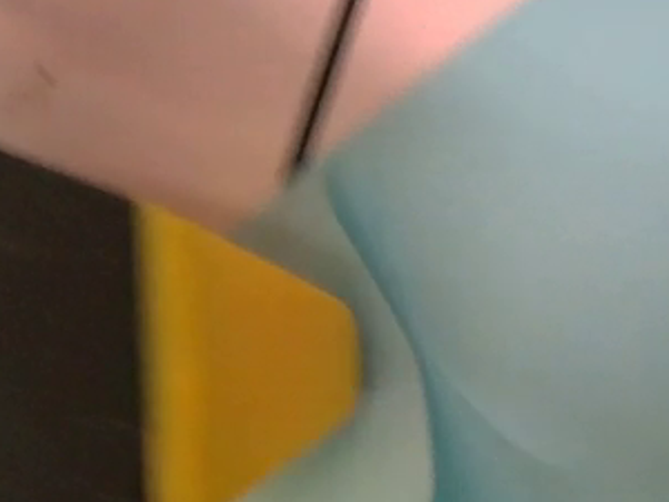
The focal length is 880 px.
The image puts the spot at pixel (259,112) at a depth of 6 in.
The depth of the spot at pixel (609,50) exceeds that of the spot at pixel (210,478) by 1 in.
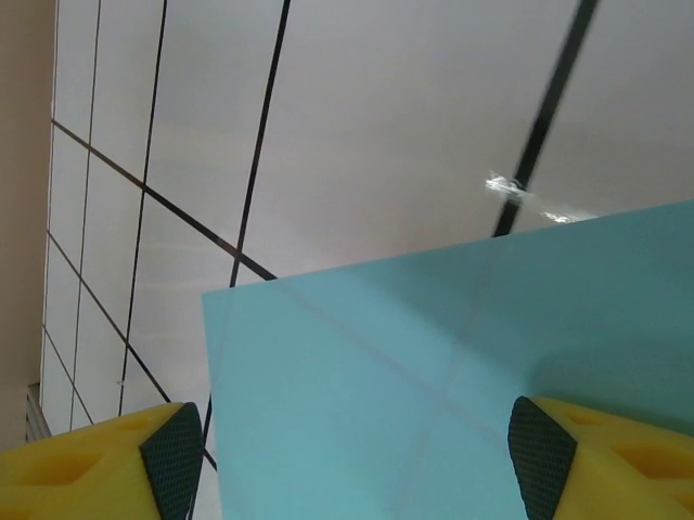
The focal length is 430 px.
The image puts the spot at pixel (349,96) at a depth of 5 in.
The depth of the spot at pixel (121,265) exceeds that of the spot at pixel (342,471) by 5 in.
